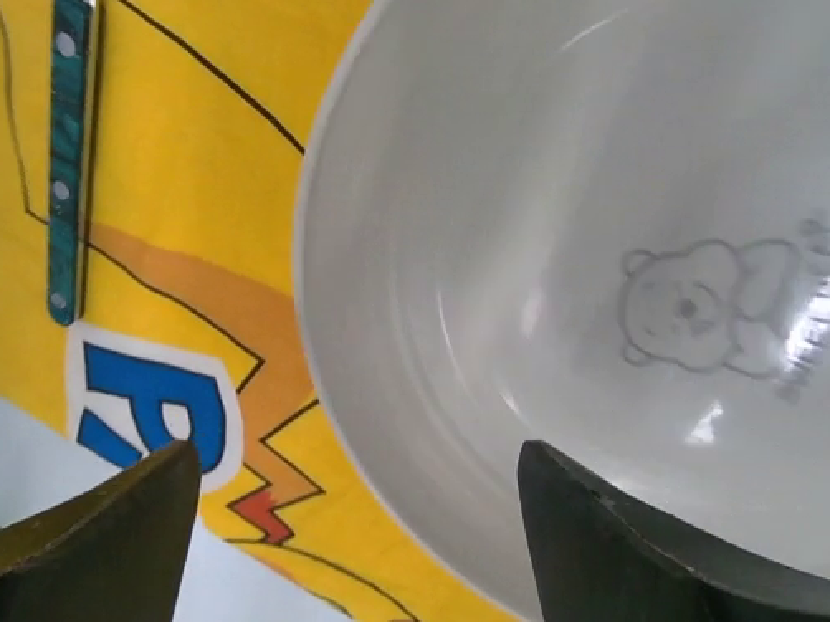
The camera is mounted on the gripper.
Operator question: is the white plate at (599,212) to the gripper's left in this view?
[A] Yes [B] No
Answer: [B] No
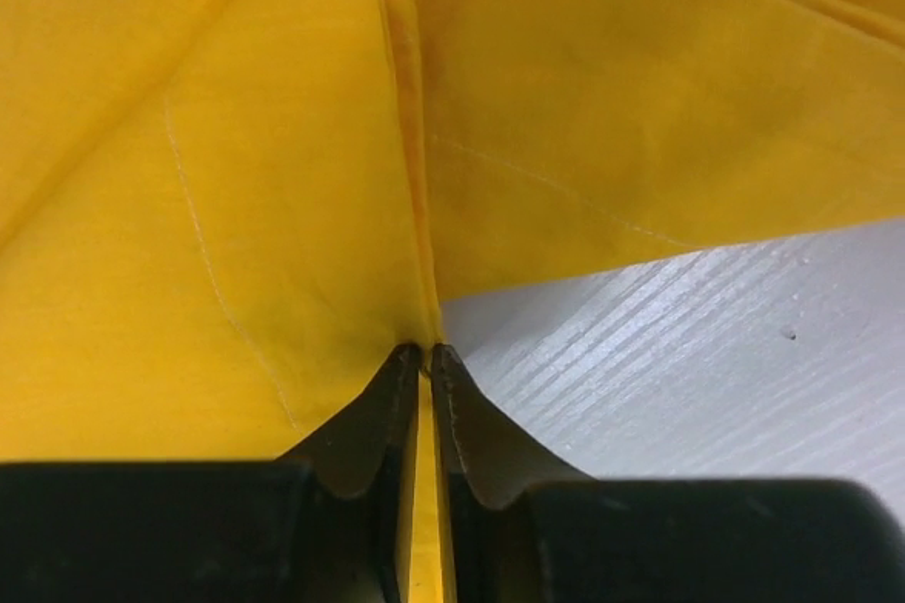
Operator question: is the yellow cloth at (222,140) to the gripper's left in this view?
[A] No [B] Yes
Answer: [B] Yes
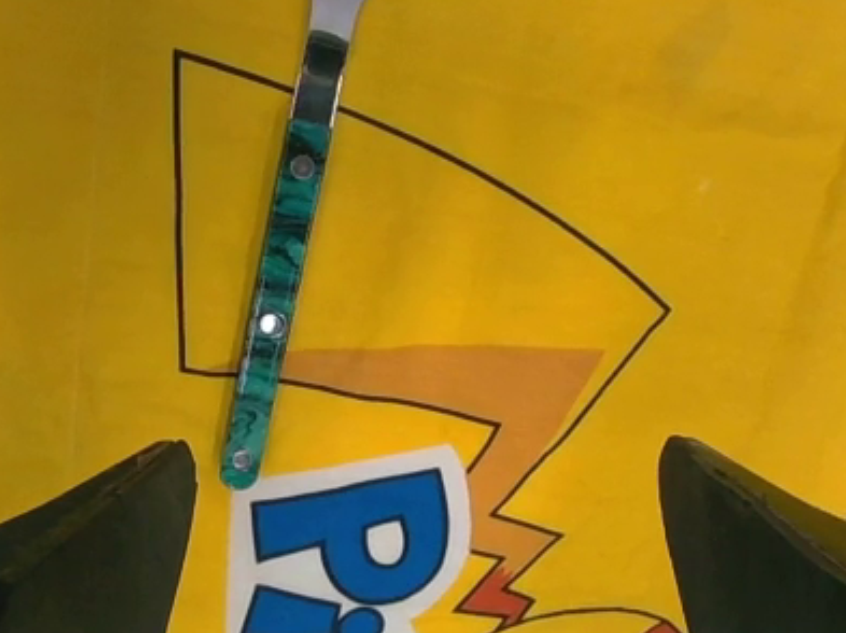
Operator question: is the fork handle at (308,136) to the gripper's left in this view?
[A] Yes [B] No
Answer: [A] Yes
